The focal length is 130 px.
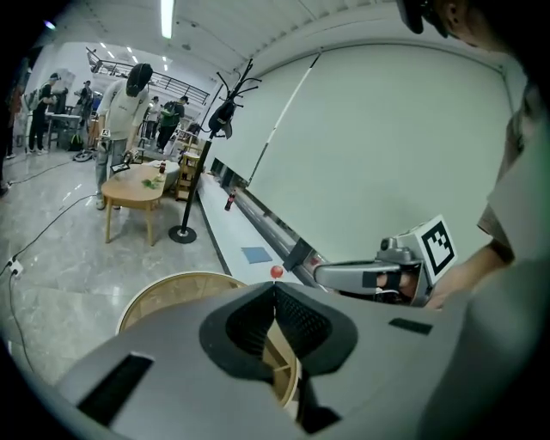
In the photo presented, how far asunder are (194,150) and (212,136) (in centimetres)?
200.4

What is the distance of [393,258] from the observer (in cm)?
14.0

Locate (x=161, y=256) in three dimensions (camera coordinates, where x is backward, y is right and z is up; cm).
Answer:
(-88.0, -96.3, -31.0)

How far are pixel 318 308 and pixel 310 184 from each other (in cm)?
83.3

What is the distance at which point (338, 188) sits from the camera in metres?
0.692

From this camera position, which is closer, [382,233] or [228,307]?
[228,307]

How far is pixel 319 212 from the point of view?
76.1cm

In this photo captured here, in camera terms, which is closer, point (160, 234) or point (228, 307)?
point (228, 307)

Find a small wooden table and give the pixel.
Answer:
(132, 186)

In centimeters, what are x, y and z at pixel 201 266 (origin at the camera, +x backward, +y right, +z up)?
(-103.5, -65.7, -41.7)

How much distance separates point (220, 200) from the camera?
1540 mm

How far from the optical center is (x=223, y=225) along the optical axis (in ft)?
3.846

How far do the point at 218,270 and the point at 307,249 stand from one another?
81.9cm

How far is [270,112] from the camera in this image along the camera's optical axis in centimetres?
123.3

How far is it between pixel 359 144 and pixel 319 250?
0.666 m

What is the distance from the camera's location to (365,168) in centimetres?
59.0

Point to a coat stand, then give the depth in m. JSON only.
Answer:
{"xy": [215, 129], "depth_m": 0.866}

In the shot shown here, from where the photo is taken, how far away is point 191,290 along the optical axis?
475 mm

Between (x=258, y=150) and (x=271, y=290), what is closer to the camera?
(x=271, y=290)
